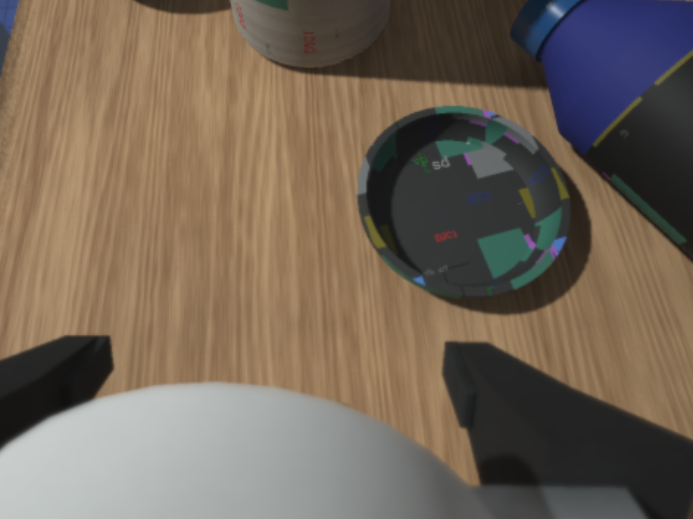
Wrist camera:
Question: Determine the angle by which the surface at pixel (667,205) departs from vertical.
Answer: 2 degrees.

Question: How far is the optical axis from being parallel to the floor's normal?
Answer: 19 degrees.

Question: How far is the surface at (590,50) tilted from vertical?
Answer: 34 degrees.

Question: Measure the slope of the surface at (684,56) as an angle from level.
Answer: 18 degrees.

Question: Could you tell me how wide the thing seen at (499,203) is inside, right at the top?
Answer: 2.5 inches.

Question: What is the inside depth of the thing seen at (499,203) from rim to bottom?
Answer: 0.5 inches.

